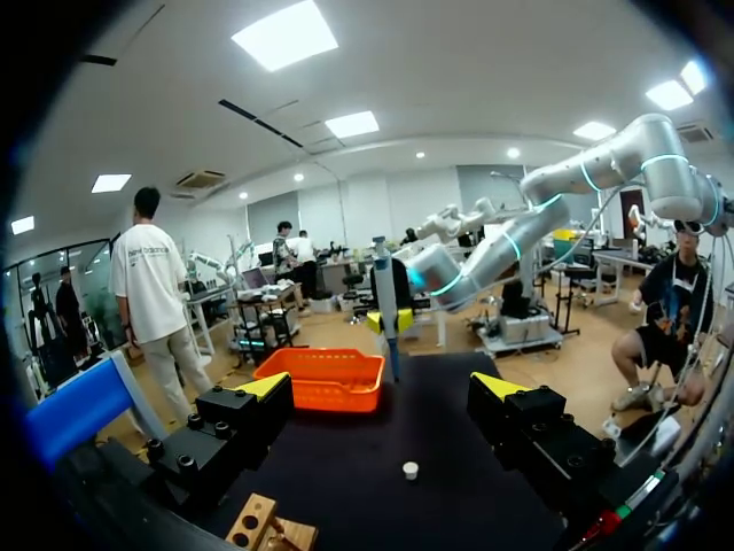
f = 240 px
Of the held pipette seen at (384, 303) and the spot at (458, 167), the one with the larger depth is the spot at (458, 167).
The segment joining the spot at (310, 424) and the stopper seen at (410, 468) has a length of 0.24 m.
The stopper seen at (410, 468) is at a depth of 0.29 m.
Given the spot at (257, 334) and the spot at (310, 424), the farther one from the lens is the spot at (257, 334).
